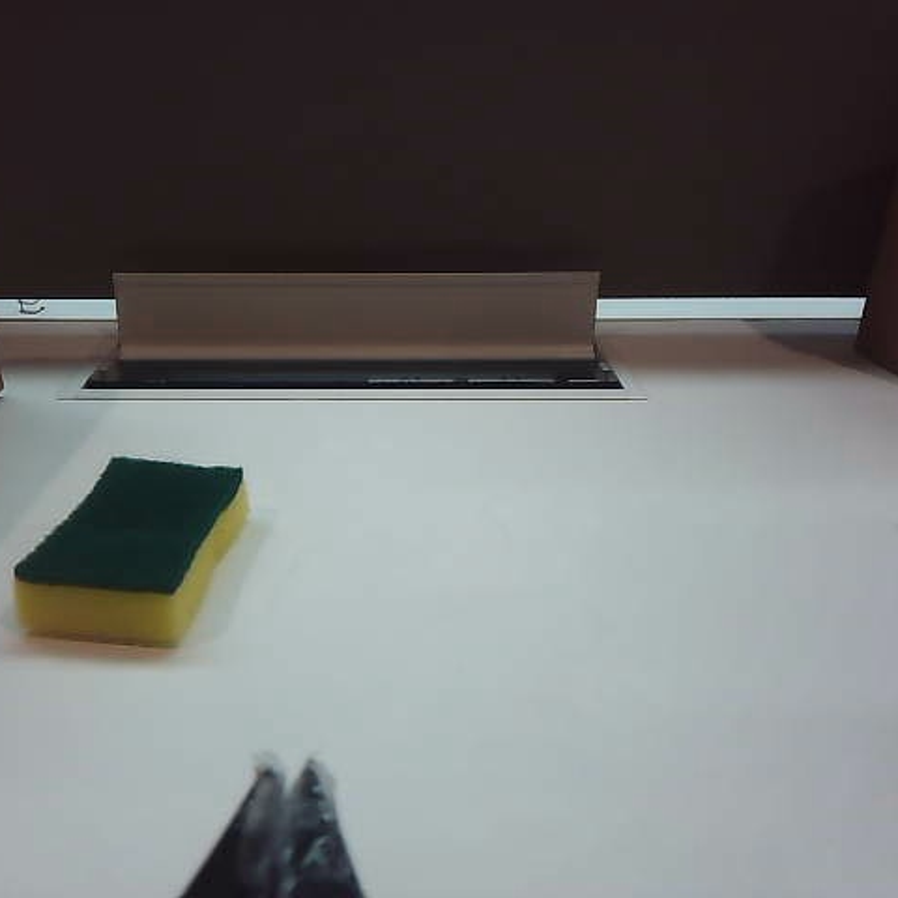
Query: Do you agree or disagree: the gripper isn't to the right of the sponge in the wrist camera image.
Result: disagree
Query: Which side of the gripper, right or left, faces away from the sponge in the camera image?
Result: right
